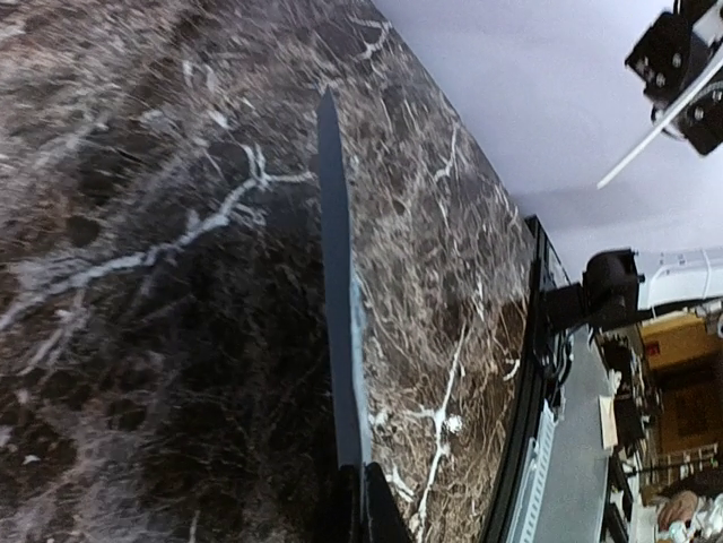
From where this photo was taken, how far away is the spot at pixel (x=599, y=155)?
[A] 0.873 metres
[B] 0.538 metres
B
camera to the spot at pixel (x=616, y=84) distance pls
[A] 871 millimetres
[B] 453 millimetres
B
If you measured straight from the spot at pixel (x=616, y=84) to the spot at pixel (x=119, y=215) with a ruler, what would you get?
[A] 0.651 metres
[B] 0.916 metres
A
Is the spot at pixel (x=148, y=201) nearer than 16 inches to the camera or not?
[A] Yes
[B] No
A
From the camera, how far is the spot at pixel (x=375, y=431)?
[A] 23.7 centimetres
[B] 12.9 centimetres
A
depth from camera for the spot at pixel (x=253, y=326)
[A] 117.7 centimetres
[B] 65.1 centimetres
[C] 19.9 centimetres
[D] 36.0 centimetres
C
